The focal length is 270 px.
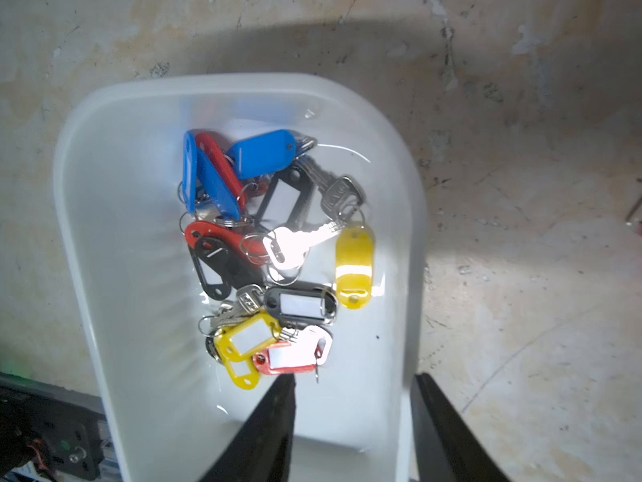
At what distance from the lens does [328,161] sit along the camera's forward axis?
155mm

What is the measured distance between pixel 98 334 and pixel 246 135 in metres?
0.124

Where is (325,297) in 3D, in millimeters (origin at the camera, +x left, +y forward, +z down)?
(-4, 173, 33)

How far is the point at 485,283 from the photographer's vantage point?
0.148m

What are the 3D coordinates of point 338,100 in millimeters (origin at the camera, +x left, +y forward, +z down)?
(-6, 86, -42)

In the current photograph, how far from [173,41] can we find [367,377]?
232 millimetres

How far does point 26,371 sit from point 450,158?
0.423m

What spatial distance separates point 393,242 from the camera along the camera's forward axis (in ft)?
0.510

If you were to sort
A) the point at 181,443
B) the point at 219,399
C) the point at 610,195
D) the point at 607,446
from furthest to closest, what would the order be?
the point at 219,399, the point at 181,443, the point at 607,446, the point at 610,195

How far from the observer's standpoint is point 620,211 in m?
0.121

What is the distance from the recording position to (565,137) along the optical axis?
12.1 cm

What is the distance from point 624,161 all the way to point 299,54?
17.0 centimetres

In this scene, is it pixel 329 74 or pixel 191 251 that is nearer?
pixel 329 74

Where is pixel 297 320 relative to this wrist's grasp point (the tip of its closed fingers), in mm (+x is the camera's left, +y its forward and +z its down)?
(23, 87, 0)

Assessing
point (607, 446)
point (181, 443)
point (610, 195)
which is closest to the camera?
point (610, 195)

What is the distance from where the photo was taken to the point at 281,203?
165 mm

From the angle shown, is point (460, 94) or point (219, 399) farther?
point (219, 399)

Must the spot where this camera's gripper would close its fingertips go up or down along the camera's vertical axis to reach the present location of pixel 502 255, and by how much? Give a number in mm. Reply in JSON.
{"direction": "up", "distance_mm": 41}

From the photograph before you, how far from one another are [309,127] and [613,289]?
181 millimetres

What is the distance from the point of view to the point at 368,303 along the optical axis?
17.1cm

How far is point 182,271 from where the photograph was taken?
0.193 metres

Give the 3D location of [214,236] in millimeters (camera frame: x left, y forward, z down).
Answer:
(64, 172, -3)

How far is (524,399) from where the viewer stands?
0.517 ft

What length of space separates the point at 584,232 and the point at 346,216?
0.124m

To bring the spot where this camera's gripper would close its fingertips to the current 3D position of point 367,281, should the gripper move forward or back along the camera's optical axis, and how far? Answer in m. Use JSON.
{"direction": "forward", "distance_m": 0.062}

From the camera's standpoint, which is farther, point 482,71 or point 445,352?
point 445,352

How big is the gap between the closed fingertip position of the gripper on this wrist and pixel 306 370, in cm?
10.6
